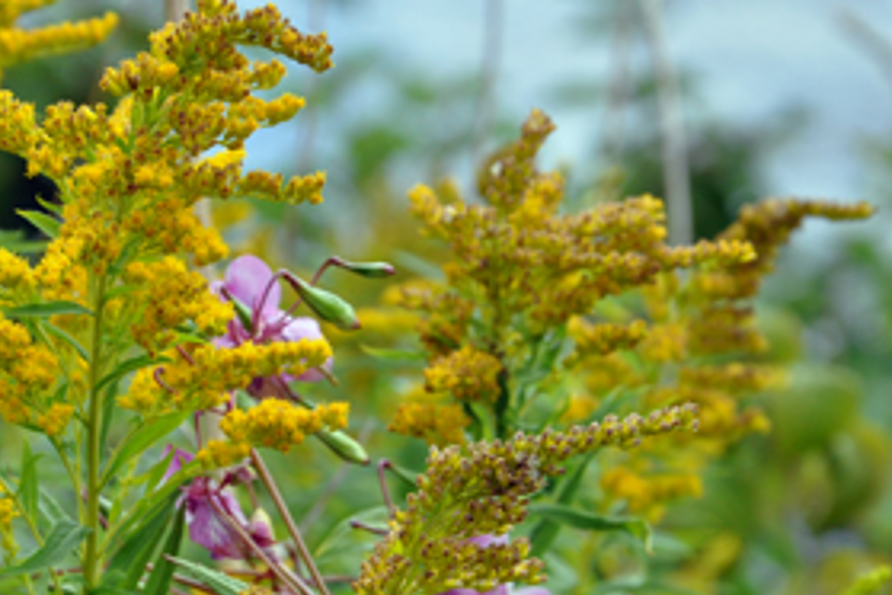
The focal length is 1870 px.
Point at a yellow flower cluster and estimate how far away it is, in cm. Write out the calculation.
Pixel: (583, 311)
Edges: (398, 292), (756, 331)
Apparent span = sqrt((756 - 398)**2 + (331 - 292)**2) = 360 px
True span ~ 9.9 cm
Depth = focal length * true span / apparent span = 1870 * 9.9 / 360 = 51.4 cm
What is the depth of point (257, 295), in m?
0.486
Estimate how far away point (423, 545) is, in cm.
38.9
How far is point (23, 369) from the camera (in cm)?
41.8
